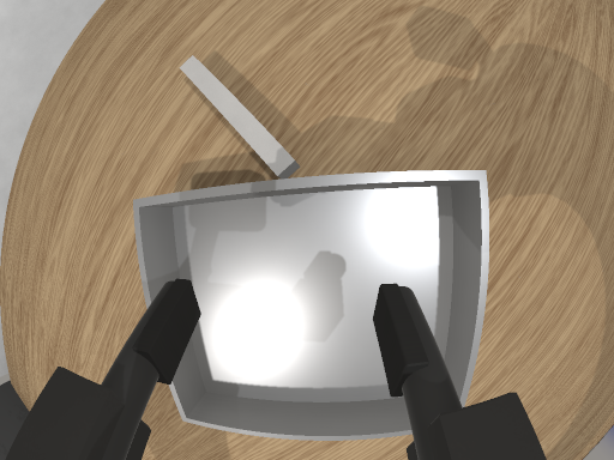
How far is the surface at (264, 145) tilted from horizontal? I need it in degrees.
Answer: ~0°.
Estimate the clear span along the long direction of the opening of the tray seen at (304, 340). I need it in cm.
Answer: ~19.7 centimetres.
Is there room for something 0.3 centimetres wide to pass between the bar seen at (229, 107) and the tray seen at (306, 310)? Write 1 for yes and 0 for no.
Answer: 1
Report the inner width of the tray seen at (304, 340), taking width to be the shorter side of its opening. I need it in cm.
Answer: ~16.0 centimetres.
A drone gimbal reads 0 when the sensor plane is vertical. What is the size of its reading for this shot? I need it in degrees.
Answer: ~82°.
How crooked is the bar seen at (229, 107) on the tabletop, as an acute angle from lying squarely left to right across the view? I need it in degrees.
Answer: ~49°.
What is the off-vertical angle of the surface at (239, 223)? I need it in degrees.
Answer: ~90°.
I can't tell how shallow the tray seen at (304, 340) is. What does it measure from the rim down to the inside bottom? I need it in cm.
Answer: ~3.8 centimetres.
